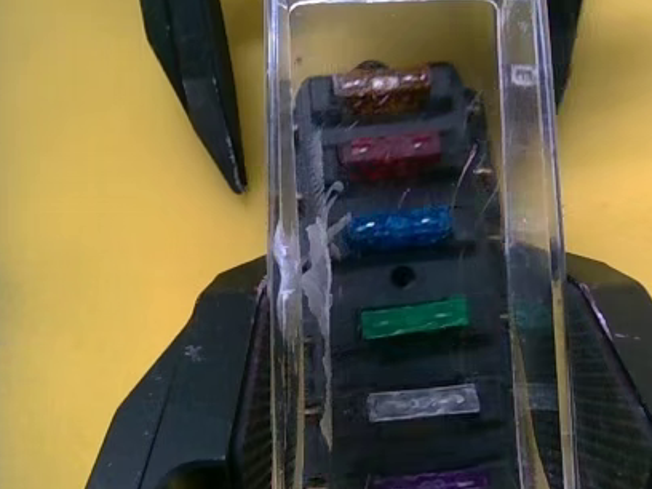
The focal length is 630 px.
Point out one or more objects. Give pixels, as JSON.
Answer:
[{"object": "thin transparent rectangular cover", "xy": [408, 170]}]

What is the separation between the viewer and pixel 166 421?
64mm

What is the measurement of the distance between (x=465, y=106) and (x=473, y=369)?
0.147 ft

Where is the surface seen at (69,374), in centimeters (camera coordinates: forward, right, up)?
(14.3, -5.7, -2.9)

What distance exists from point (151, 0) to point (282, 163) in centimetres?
6.0

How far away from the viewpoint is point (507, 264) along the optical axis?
9.9 cm

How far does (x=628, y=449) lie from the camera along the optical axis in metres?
0.064

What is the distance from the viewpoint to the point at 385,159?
0.337 feet

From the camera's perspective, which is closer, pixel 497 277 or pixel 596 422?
pixel 596 422

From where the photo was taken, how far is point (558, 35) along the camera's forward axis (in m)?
0.134

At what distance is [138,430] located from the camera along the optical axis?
0.210ft

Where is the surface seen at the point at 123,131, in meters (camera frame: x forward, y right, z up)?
(0.153, -0.049, 0.027)

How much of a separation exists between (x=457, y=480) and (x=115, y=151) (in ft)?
0.352

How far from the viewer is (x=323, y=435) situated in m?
0.099

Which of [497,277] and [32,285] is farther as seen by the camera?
[32,285]

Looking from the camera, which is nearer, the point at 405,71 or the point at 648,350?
the point at 648,350

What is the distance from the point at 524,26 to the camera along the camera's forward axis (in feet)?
0.316

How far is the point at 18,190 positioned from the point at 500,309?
0.386 feet
